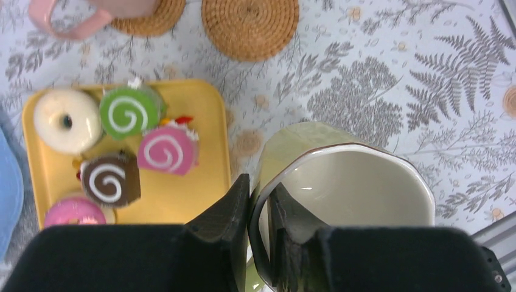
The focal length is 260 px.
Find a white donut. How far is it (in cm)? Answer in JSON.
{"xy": [67, 117], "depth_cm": 27.6}
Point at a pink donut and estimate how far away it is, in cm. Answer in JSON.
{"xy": [74, 211], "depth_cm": 27.2}
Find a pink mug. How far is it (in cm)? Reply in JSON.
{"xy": [86, 27], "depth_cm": 22.9}
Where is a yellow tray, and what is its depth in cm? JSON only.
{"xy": [177, 197], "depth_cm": 30.9}
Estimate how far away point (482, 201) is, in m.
0.325
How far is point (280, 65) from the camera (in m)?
0.300
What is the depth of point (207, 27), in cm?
28.9
